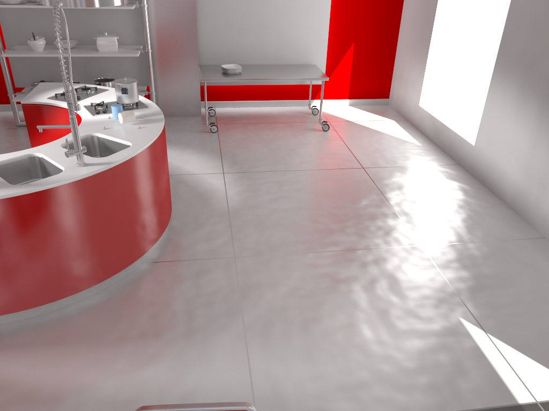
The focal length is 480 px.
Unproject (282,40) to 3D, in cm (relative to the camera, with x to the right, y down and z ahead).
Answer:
(10, -215, 620)

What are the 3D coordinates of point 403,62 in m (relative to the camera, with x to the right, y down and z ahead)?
(1.79, -1.97, 6.57)

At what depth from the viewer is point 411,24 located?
6.29 metres

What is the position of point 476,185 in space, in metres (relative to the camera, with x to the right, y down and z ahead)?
(2.05, -0.20, 4.83)

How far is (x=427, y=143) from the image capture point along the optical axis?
5830 mm

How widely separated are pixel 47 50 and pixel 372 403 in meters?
5.22

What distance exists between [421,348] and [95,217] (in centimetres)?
215

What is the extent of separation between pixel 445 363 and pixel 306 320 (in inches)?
33.6

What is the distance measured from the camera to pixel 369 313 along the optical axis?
3.11 meters

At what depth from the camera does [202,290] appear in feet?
10.7

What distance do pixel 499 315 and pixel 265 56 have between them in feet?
14.5

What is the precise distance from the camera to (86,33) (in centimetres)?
581

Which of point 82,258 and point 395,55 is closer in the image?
point 82,258

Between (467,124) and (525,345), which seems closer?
(525,345)

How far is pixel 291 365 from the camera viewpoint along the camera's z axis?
2.71 meters

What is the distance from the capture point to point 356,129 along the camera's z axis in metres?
6.17

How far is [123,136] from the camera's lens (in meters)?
3.34

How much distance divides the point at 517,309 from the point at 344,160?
2570 millimetres

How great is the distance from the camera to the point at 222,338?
2877 millimetres

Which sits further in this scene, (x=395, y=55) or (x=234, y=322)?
(x=395, y=55)

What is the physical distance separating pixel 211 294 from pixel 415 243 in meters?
1.71

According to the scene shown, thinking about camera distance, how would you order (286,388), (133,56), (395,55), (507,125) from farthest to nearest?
(395,55), (133,56), (507,125), (286,388)

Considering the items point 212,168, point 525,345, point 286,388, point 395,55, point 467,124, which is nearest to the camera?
point 286,388
